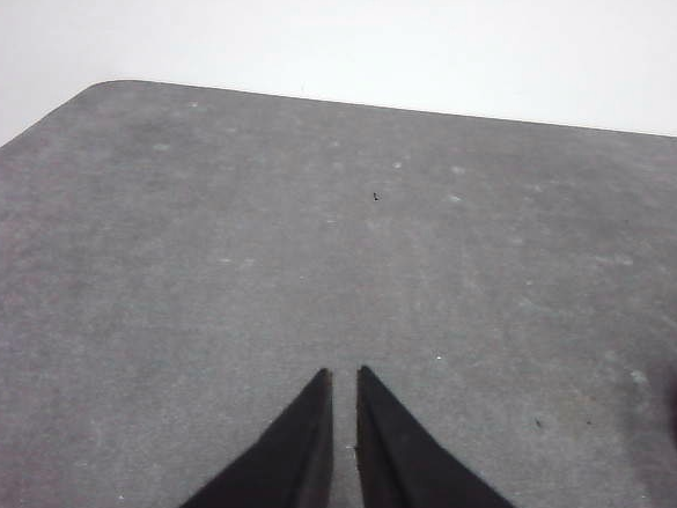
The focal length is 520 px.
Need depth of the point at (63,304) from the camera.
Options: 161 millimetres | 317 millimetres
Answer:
317 millimetres
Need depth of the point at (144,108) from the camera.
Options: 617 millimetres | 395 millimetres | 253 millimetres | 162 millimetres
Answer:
617 millimetres
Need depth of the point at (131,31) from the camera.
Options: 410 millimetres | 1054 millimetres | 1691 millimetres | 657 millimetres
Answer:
657 millimetres
